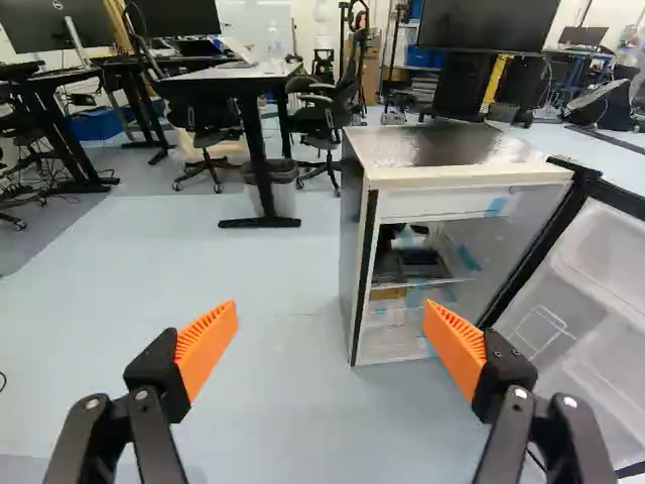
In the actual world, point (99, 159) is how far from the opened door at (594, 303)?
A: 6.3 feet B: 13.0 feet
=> B
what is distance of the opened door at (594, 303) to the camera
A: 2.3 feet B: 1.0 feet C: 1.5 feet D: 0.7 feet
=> C
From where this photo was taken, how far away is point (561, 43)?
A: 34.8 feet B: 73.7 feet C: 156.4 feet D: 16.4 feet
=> D
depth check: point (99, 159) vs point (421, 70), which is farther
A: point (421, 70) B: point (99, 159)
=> A
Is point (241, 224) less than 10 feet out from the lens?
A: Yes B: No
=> A
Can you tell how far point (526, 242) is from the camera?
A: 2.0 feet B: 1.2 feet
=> A
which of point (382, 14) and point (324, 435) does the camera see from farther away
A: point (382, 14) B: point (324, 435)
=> A
